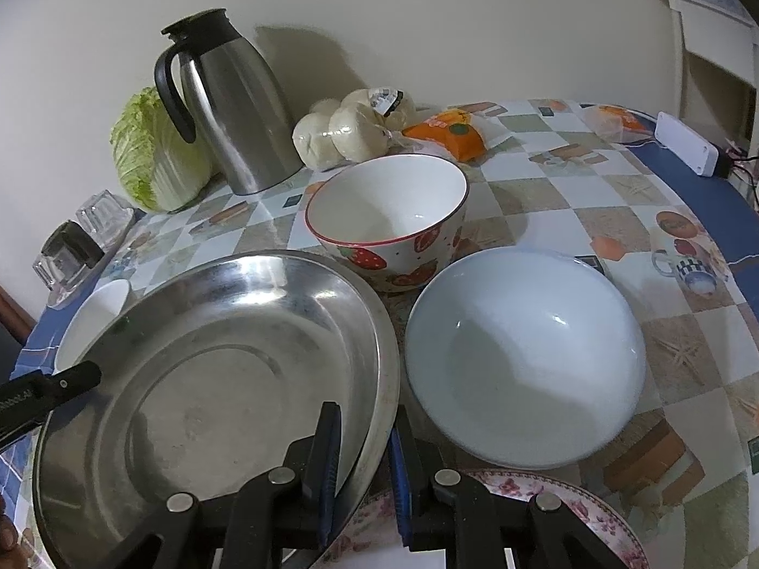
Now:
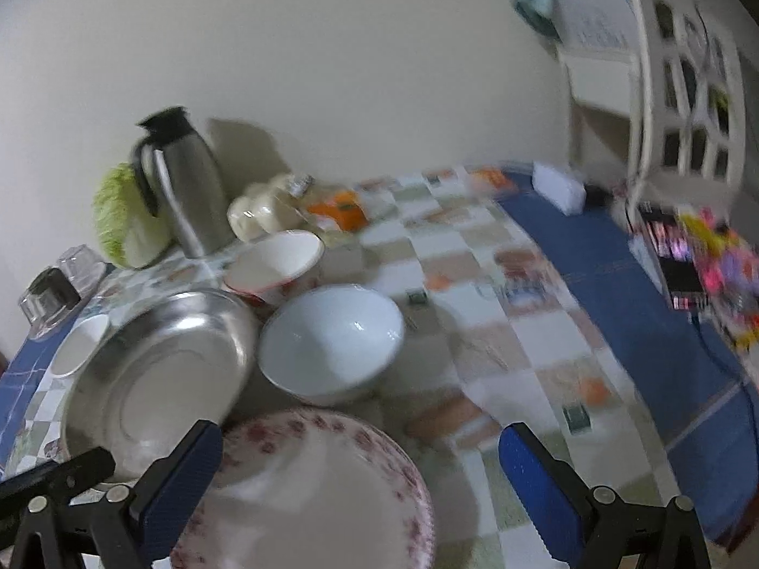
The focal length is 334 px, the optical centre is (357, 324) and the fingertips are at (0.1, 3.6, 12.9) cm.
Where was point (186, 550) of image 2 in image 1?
out of view
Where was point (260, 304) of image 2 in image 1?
[375, 264]
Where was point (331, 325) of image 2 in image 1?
[511, 313]
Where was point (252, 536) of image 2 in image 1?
out of view
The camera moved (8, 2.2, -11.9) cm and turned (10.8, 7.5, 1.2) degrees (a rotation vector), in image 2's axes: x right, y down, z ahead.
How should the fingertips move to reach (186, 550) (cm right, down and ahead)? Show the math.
Match in image 1: out of view, so can't triangulate
Depth ≈ 17.1 cm
Right of the camera ≈ -12.0 cm
Down from the camera ≈ 15.9 cm
From the fingertips = (right, down, depth) - fingertips = (-12.0, 15.9, 17.1) - (0.1, 3.6, 12.9) = (-12.1, 12.3, 4.2) cm
Between the fingers? no
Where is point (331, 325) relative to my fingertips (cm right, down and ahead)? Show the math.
Match in image 1: (511, 313)
Lens distortion: small
With the camera's turn undone = (511, 313) rotated by (-10.8, -7.5, -1.2) degrees = (462, 373)
Parallax in x = 462 - 331 = 131 px
Pixels from centre = 462 - 357 = 105 px
Depth = (focal length × move right - pixels from centre × move ahead) / parallax = (334 × 8 - 105 × (-11.9)) / 131 = (2672 - (-1249.5)) / 131 = 3921.5 / 131 = 29.9 cm
Right of the camera = (x - centre x) × depth / focal length = (331 - 357) × 29.9 / 334 = -2.3 cm
Down from the camera = (y - centre y) × depth / focal length = (325 - 324) × 29.9 / 334 = 0.1 cm
From the fingertips = (right, down, depth) - fingertips = (-2.3, 0.1, 29.9) - (0.1, 3.6, 12.9) = (-2.4, -3.5, 17.0) cm
Between the fingers? no
